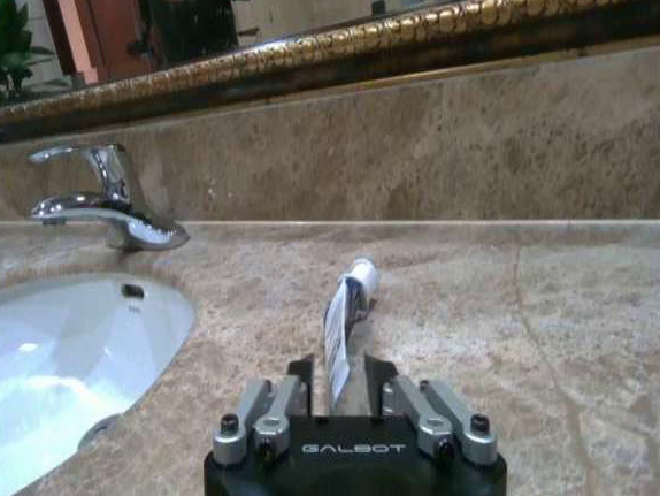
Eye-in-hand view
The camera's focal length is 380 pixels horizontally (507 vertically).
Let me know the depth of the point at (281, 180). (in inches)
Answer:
20.3
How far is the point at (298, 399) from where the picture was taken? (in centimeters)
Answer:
16.6
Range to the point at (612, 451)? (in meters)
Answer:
0.192
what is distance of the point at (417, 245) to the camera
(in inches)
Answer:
16.3
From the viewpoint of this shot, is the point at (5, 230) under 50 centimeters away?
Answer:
nope
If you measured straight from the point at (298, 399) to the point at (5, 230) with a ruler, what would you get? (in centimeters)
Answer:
87.2
